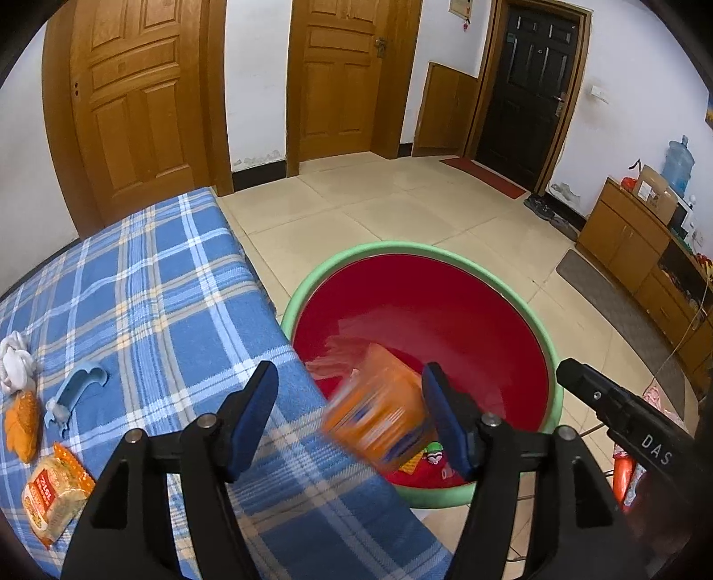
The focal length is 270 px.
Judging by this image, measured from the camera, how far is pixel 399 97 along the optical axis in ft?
5.397

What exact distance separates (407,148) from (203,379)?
2368 millimetres

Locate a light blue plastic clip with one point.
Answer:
(73, 392)

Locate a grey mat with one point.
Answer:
(615, 303)

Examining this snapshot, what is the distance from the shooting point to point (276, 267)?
3.411 feet

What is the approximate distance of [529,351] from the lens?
224mm

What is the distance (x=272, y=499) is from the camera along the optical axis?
106 millimetres

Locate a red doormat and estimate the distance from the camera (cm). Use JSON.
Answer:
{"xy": [483, 176], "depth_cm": 208.5}

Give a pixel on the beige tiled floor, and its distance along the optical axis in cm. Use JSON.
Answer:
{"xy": [379, 200], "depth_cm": 147.9}

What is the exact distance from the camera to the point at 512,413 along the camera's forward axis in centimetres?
21.3

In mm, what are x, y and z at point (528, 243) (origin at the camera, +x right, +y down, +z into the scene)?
(1043, -306, 1371)

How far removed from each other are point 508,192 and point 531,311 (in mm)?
2181

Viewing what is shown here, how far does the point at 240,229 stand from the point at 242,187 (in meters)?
0.434

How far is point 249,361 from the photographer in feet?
0.522

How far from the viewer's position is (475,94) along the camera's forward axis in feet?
6.278

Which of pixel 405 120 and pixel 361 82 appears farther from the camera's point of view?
pixel 405 120

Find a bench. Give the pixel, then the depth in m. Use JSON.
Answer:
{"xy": [187, 285], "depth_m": 0.194}

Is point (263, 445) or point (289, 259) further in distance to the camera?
point (289, 259)

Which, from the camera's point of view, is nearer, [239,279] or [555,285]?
[239,279]

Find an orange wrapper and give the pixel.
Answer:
[55,495]

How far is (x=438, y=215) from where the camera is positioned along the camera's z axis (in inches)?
56.67

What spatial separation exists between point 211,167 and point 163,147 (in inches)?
13.62

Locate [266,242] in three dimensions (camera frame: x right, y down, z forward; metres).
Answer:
(-0.379, -0.232, 1.142)
